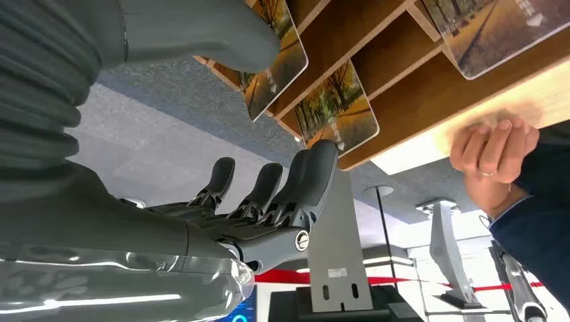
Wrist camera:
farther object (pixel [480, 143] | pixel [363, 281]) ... Pixel [363, 281].
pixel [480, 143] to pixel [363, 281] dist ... 684 millimeters.
